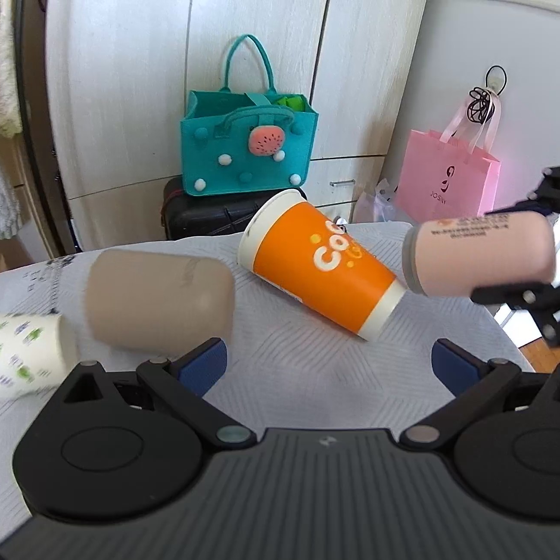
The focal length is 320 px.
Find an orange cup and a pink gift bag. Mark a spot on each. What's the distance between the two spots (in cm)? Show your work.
Orange cup: at (291, 246), depth ≈ 25.8 cm
Pink gift bag: at (449, 178), depth ≈ 80.6 cm
Difference in the image plane ≈ 42.5 cm
Depth difference = 80.6 - 25.8 = 54.8 cm
Straight-line distance = √(difference in the image plane² + depth difference²) = √(42.5² + 54.8²) = 69.3 cm
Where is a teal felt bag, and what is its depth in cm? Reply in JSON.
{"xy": [241, 142], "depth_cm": 61.4}
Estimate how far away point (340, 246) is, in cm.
26.4
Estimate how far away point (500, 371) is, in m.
0.09
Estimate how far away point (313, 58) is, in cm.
74.4
